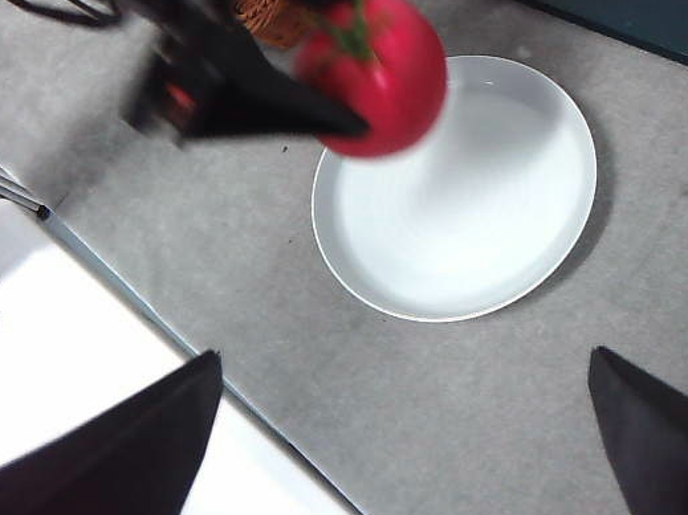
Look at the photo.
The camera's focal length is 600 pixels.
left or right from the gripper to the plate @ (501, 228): right
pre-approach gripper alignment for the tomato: left: 10 mm, up: 41 mm
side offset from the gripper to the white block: left: 235 mm
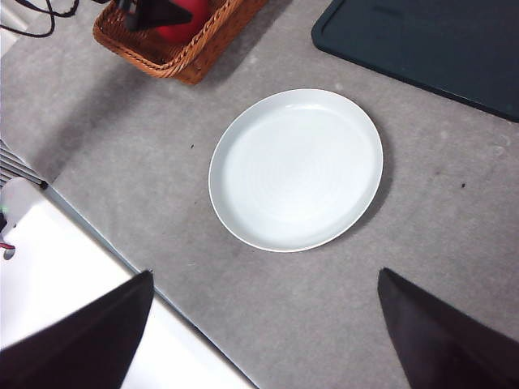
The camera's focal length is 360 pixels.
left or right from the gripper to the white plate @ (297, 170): right
